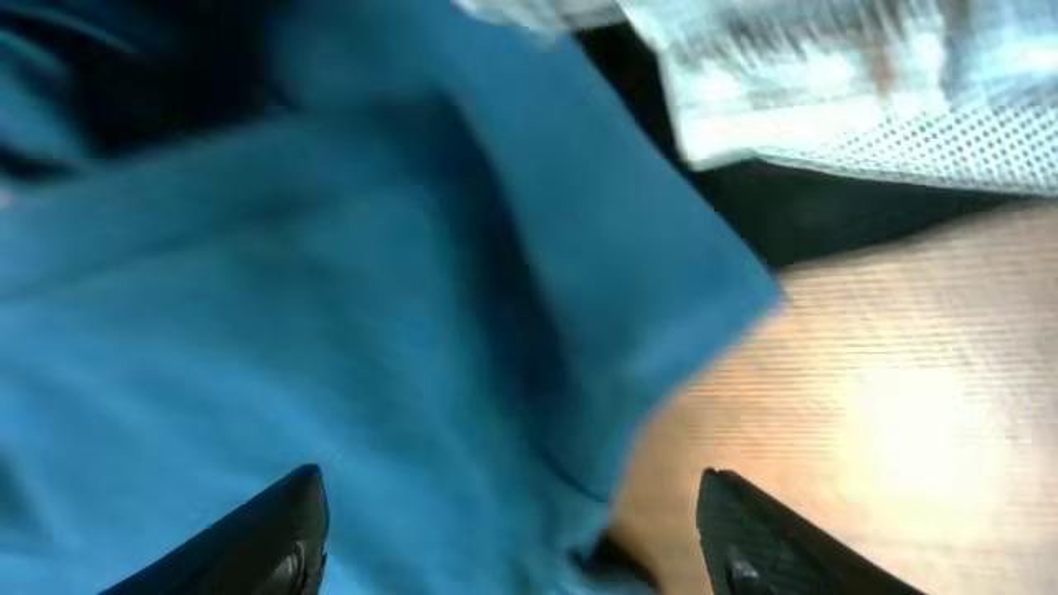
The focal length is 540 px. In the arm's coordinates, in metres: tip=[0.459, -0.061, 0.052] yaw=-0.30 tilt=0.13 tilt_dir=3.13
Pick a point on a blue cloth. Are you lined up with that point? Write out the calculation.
Blue cloth: pixel (333, 298)
Where the gripper would land: (552, 329)
Error right in the picture ≈ -0.063 m
Error up in the picture ≈ 0.004 m
Picture right, in the arm's axes = (cos(yaw), sin(yaw)) = (cos(-0.30), sin(-0.30)) = (0.955, -0.296)
Picture up, in the arm's axes = (-sin(yaw), cos(yaw)) = (0.296, 0.955)
Move = error right × picture right + error up × picture up = -0.063 × (0.955, -0.296) + 0.004 × (0.296, 0.955) = (-0.059, 0.022) m
Goal = tip + move = (0.459, -0.061) + (-0.059, 0.022) = (0.400, -0.039) m
Distance to move = √((-0.059)² + 0.022²) = 0.063 m
Lined up (within 0.02 m)? 0.063 ≥ 0.02, so no
